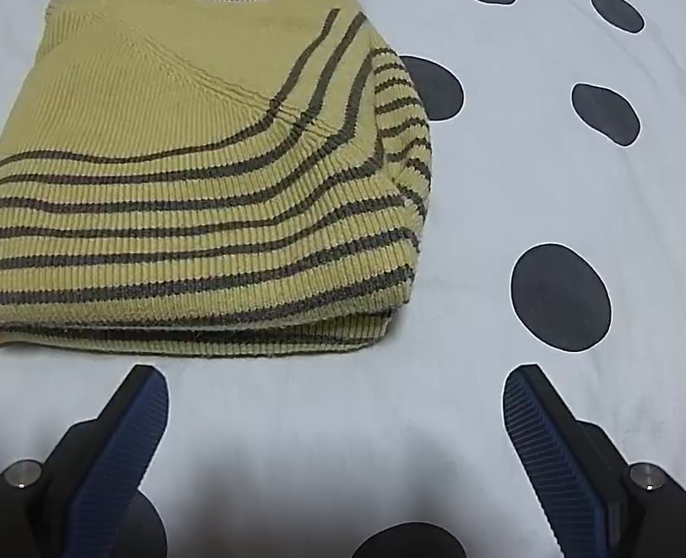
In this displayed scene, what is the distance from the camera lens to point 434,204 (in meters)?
0.28

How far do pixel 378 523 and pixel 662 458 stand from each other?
149 mm

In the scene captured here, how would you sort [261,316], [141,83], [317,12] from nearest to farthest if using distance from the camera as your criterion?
1. [261,316]
2. [141,83]
3. [317,12]

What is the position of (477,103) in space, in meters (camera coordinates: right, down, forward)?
(0.092, -0.117, 0.321)

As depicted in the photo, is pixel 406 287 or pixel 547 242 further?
pixel 547 242

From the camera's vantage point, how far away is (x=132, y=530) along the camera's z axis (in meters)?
0.20

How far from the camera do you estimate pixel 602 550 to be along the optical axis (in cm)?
6.8

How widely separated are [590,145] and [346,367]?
222 mm

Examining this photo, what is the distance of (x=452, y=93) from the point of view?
325 millimetres

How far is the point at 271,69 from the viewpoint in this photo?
27.1 cm

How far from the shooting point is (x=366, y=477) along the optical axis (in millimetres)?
214

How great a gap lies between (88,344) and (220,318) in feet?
0.26

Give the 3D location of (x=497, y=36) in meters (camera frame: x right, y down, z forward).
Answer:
(0.125, -0.192, 0.361)

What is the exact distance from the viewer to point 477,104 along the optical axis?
32.1 cm

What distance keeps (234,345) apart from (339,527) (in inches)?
3.76

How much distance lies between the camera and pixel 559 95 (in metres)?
0.33

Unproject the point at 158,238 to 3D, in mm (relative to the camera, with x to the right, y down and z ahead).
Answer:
(-83, -18, 219)

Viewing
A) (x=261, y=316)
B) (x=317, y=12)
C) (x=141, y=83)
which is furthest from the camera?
(x=317, y=12)

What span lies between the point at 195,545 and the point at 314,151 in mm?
190

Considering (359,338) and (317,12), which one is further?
(317,12)

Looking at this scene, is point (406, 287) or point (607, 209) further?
point (607, 209)

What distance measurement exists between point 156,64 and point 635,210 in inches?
12.20

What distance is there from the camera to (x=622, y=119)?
1.059 ft
